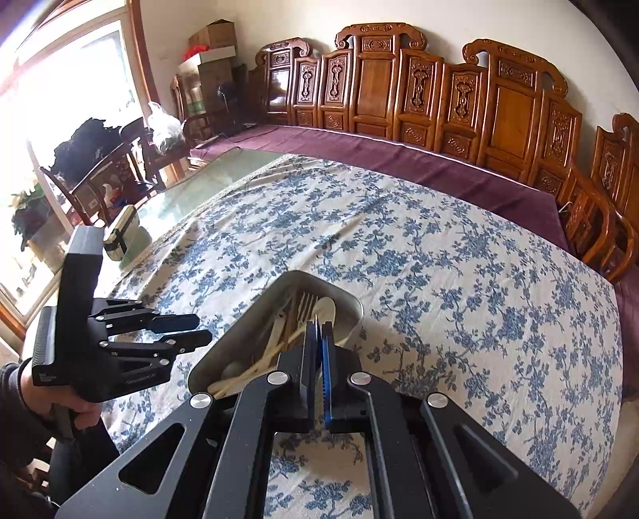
1. Work out which of the metal fork seen at (306, 306) and the top stand carved wooden chairs seen at (399, 92) is closer to the camera.
metal fork
2. nearer the camera? pixel (307, 128) or pixel (307, 181)
pixel (307, 181)
3. Tell me which of pixel (358, 65) and pixel (374, 288) sits nearer to the lens.
pixel (374, 288)
4. Need depth of pixel (431, 435) from the camera. Use cm. Digits only.
5.4
5. Quick one: depth of pixel (444, 355) in cm? Digits only.
27.3
6. the camera and pixel (301, 455) less than 30 cm apart? Return a boolean.
True
7. What's the 3D distance the top stand carved wooden chairs seen at (399, 92) to the metal fork seen at (306, 306) in cm? Digits only.
116.8
